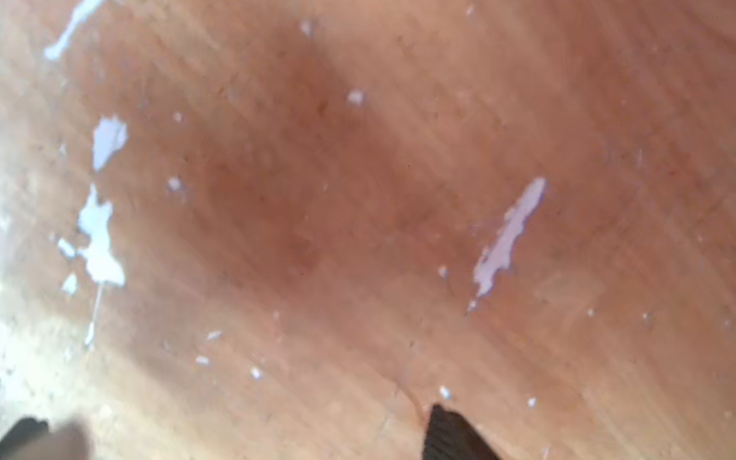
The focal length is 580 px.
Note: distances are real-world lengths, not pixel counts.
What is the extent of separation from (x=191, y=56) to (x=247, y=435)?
0.083 m

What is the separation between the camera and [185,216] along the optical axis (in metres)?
0.112

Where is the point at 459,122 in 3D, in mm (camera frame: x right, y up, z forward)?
(18, 22, 127)

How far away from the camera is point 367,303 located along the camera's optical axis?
0.137 metres

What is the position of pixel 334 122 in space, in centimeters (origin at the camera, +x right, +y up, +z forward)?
(-0.7, 2.0, 11.6)

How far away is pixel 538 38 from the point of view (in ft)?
0.412

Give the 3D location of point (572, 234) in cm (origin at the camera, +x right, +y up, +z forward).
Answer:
(4.6, 0.1, 15.0)

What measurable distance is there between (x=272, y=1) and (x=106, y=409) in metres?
0.088

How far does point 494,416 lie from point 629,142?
0.071 m

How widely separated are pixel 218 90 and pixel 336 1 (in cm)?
2.8

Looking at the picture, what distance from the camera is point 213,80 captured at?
10.3 centimetres

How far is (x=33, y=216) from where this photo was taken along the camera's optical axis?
10.0 centimetres

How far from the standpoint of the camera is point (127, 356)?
12.0cm

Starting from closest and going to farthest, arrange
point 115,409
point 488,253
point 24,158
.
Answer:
point 24,158 → point 115,409 → point 488,253

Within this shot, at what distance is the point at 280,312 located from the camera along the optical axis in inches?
5.09

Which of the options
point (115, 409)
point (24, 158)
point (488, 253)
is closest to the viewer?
point (24, 158)

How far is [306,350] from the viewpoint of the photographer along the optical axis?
0.136 m

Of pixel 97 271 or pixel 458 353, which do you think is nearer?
pixel 97 271

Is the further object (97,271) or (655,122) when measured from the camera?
(655,122)

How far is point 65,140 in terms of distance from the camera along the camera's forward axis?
9.7cm

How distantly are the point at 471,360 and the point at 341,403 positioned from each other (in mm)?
33

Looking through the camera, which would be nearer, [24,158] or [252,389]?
[24,158]

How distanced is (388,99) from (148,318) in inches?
2.56
